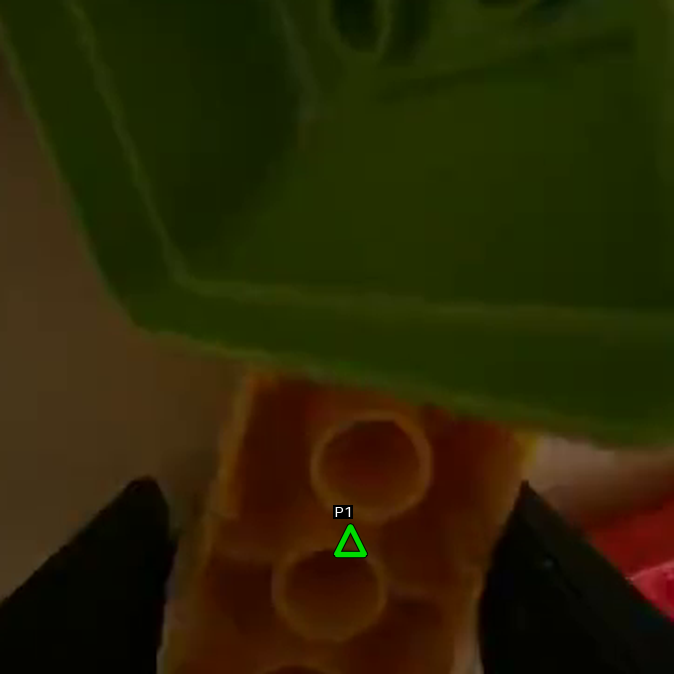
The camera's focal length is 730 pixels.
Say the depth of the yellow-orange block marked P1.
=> 7.5 centimeters
